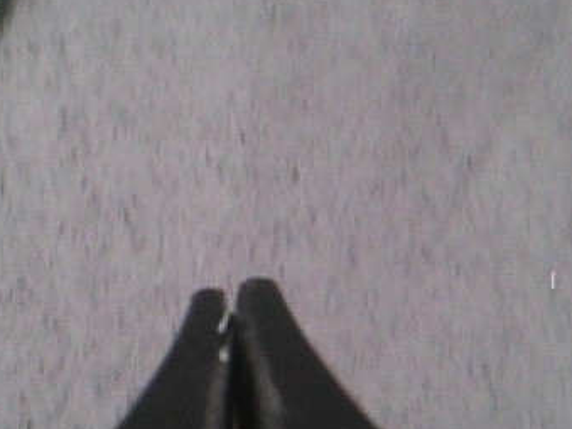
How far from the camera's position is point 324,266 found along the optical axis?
0.311m

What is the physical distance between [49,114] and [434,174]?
0.158 metres

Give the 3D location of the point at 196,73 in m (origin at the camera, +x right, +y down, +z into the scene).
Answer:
(-0.038, -0.060, 0.352)

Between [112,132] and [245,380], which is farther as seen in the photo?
[112,132]

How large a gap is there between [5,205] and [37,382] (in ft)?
0.228

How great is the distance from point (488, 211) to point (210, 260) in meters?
0.113

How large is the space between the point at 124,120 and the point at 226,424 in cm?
26.1

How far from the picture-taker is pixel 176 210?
0.314m

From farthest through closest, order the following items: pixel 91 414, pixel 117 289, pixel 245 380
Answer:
pixel 117 289, pixel 91 414, pixel 245 380

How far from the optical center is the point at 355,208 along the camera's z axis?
0.327 metres

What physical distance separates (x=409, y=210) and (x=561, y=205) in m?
0.063

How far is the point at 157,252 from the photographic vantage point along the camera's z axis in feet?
0.995

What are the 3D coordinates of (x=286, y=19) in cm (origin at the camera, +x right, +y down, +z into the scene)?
(0.0, -9.0, 37.7)

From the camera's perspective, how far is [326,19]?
38.1 centimetres

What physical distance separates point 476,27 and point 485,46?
12mm

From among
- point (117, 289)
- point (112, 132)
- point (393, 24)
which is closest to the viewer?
point (117, 289)

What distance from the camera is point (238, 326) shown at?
0.333ft

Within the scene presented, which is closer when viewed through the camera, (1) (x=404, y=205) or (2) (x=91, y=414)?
(2) (x=91, y=414)

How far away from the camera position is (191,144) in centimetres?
33.1

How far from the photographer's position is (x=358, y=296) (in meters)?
0.307

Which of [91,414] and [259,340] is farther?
[91,414]

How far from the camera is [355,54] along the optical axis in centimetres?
37.2

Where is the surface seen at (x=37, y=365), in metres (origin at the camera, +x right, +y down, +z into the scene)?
(-0.081, 0.049, 0.275)
